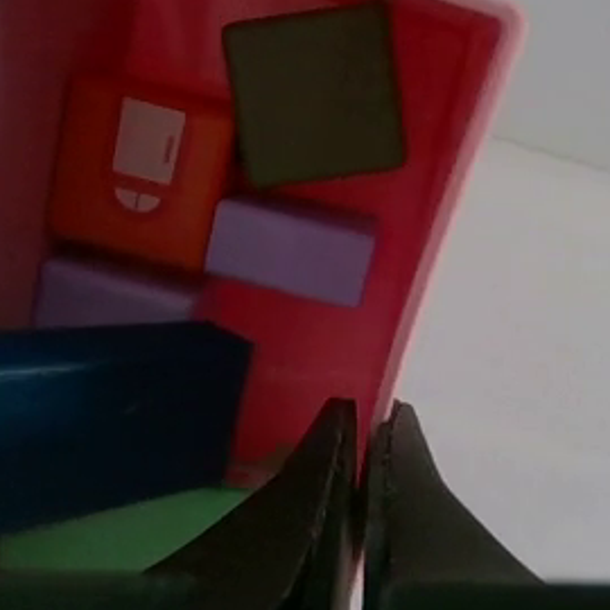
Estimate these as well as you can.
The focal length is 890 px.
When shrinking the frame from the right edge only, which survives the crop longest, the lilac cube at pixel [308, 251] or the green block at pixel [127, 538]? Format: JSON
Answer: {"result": "the green block"}
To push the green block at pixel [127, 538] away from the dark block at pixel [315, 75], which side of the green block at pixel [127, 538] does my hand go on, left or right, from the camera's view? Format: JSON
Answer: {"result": "right"}
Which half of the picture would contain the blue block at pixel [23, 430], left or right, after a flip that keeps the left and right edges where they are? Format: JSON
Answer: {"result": "left"}
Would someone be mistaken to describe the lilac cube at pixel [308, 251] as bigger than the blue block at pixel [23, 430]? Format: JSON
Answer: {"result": "yes"}
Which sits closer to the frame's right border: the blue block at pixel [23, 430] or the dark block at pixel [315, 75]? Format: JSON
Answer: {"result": "the dark block"}
